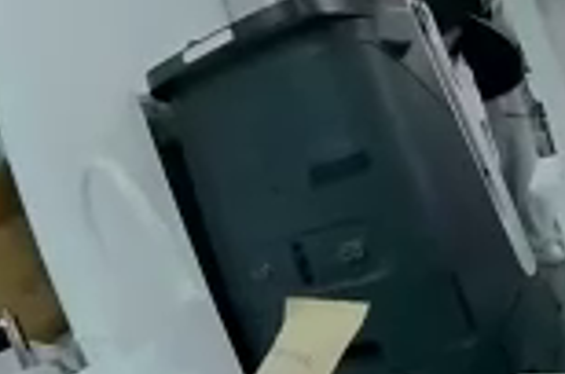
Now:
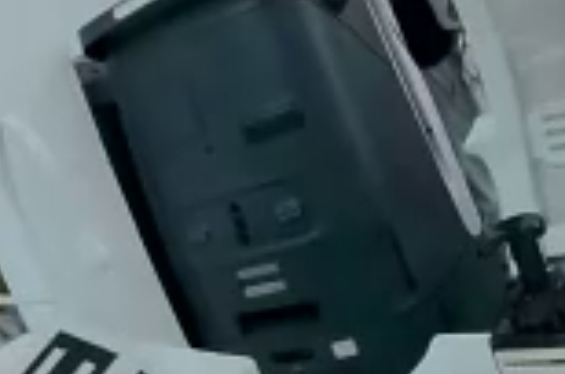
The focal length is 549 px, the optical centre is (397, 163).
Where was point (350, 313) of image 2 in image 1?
[411, 352]
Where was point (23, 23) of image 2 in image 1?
[95, 64]
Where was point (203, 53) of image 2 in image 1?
[269, 96]
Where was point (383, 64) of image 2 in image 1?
[442, 107]
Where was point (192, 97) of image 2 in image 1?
[258, 138]
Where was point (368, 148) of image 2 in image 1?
[431, 190]
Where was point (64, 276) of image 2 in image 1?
[128, 311]
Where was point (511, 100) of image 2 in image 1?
out of view
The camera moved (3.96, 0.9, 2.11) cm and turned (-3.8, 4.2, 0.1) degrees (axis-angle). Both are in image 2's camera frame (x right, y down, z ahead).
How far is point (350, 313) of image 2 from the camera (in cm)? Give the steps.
In image 1: (411, 352)
Lens distortion: too large to triangulate
Depth by eye ≈ 100.9 cm
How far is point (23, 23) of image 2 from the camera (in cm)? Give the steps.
In image 1: (95, 64)
Lens distortion: too large to triangulate
Depth by eye ≈ 98.9 cm
